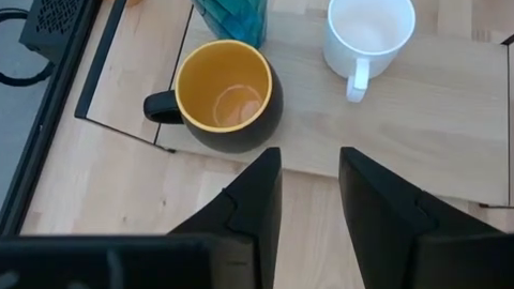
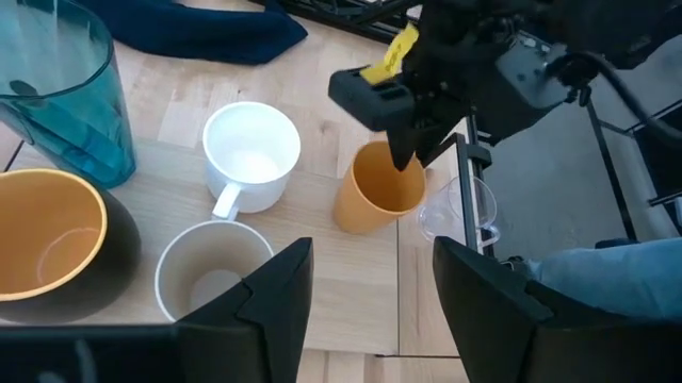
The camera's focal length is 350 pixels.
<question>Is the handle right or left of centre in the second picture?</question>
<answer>left</answer>
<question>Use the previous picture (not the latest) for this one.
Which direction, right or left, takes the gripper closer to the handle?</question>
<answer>right</answer>
